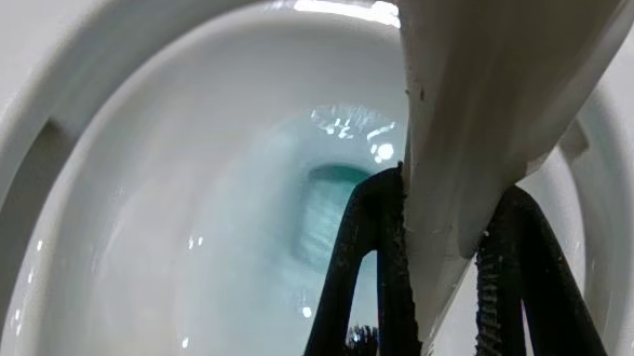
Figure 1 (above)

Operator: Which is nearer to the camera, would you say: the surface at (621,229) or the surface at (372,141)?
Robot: The surface at (621,229) is the nearer one.
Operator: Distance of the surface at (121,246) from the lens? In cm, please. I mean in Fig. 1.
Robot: About 40.9cm.
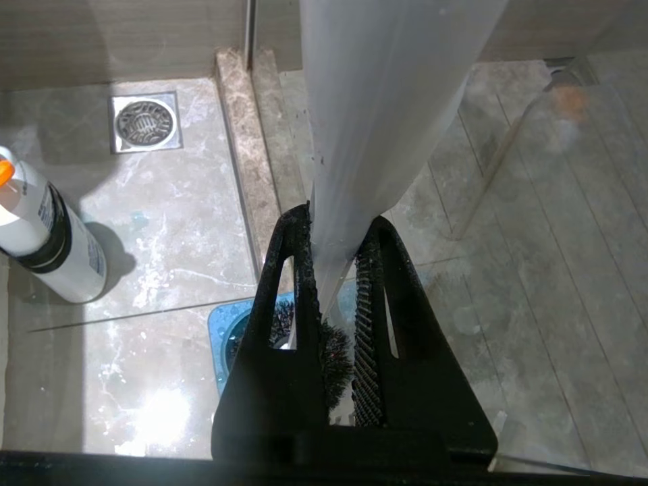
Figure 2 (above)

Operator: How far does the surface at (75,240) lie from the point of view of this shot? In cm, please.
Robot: Somewhere near 42.6cm.
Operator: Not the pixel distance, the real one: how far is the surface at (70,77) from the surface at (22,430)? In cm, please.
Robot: It's about 48.6cm.
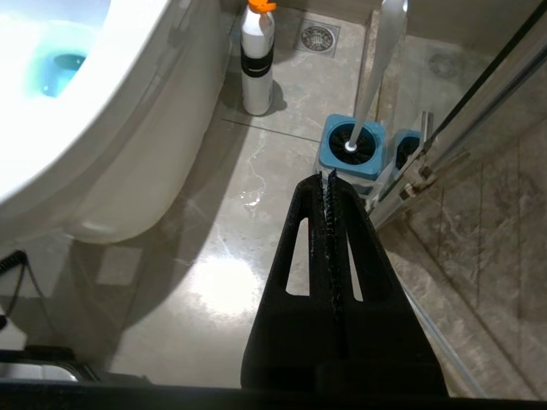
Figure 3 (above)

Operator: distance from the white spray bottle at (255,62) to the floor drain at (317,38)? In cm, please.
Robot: Around 32.7cm.
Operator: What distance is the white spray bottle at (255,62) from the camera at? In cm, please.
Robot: Depth: 65.7cm.
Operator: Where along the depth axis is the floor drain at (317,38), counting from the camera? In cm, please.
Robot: Maybe 90.5cm.
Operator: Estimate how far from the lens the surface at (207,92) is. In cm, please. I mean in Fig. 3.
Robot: Maybe 74.1cm.
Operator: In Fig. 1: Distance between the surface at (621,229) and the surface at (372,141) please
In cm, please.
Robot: About 19.7cm.
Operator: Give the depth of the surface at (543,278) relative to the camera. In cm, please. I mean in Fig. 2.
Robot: I'd say 65.7cm.
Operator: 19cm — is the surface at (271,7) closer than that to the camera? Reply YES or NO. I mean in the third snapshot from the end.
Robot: NO.
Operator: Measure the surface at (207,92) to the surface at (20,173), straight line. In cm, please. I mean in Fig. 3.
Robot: Estimated: 48.6cm.
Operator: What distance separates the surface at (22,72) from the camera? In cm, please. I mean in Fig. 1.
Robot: Estimated at 32.6cm.
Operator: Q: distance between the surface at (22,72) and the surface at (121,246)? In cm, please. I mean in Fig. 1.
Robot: Roughly 12.2cm.
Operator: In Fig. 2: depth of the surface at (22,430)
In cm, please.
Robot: It's about 45.9cm away.
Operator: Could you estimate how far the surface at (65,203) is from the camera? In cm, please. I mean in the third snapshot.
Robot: About 38.0cm.
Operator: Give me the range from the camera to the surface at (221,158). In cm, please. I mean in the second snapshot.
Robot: Maybe 63.8cm.
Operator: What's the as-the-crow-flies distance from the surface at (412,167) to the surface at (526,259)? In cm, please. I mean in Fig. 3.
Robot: Roughly 45.9cm in a straight line.
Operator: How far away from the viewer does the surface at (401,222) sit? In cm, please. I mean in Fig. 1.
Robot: Roughly 11.6cm from the viewpoint.
